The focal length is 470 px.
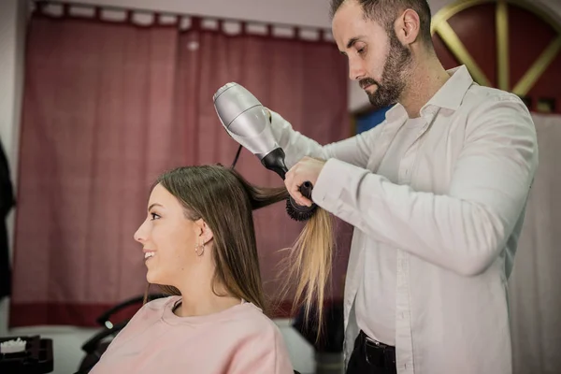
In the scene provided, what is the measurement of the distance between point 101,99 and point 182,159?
1.94ft

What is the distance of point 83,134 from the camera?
279 centimetres

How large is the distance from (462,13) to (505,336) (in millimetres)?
1941

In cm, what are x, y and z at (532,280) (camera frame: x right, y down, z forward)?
(138, 51, 256)

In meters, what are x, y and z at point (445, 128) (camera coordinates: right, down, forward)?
(0.44, -0.15, 1.24)

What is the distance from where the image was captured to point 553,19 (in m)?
2.70

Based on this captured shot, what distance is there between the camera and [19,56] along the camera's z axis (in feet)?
8.85

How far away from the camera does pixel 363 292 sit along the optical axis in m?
1.36

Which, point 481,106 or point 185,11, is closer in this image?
point 481,106

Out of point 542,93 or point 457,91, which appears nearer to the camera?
point 457,91

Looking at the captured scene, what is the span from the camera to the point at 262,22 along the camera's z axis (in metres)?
3.03

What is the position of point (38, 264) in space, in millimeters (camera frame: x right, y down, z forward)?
(-1390, 444, 2695)

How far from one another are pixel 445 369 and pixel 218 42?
7.87 feet

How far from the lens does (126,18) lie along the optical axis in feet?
9.37

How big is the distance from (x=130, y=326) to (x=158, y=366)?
25 cm

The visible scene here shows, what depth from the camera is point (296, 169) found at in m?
1.08

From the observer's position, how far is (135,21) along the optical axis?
2.87 m

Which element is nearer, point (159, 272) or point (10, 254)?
point (159, 272)

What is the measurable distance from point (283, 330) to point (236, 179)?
6.36ft

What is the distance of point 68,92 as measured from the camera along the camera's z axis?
2.77m

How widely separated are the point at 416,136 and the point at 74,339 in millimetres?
2392
